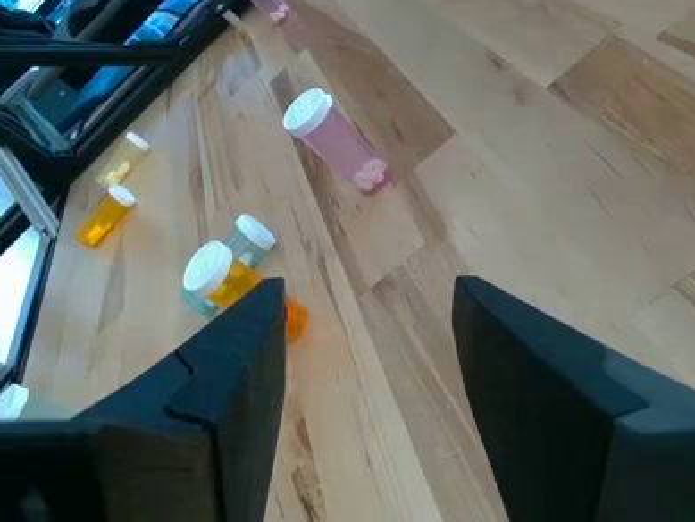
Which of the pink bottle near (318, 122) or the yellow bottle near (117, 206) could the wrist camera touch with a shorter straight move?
The pink bottle.
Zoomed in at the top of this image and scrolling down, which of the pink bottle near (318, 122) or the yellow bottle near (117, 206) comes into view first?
The pink bottle.
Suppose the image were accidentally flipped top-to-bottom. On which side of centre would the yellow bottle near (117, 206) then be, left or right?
Left.
